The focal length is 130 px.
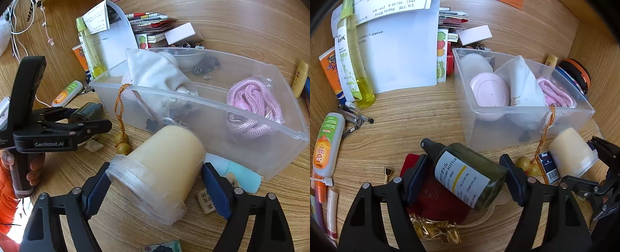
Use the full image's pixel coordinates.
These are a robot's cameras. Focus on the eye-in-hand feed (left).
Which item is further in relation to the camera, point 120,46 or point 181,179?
point 120,46

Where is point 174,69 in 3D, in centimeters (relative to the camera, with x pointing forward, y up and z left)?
(14.7, 7.0, -2.4)

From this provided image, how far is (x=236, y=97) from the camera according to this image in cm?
16.0

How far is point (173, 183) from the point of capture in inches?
2.94

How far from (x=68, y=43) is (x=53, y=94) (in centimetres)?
17.0

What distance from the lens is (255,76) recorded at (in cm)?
15.8

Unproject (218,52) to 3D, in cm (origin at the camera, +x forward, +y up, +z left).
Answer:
(17.3, 12.5, -10.7)

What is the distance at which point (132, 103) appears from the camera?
14.4cm

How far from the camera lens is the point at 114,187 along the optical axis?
0.426 feet

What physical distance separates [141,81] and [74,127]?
0.319 feet

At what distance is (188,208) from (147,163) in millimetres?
69

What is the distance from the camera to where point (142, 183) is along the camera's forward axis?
2.72 inches

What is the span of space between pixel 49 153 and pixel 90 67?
253mm

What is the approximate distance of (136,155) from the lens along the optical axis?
0.293ft

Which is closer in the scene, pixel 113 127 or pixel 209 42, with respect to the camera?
pixel 113 127

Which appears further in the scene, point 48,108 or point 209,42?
point 209,42

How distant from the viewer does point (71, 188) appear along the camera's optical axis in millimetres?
134
